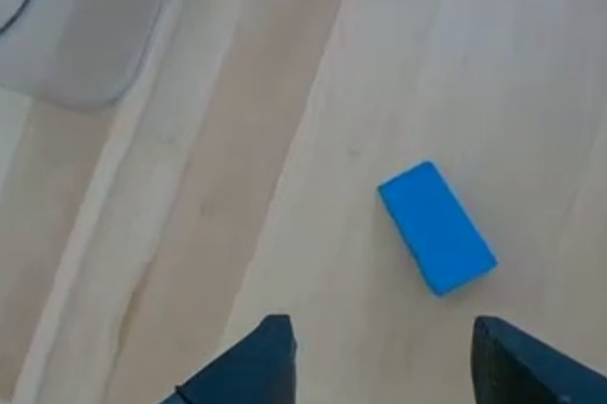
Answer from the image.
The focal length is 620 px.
the bright blue block depth estimate (inches):
11
the bright blue block horizontal side vs hand:
right
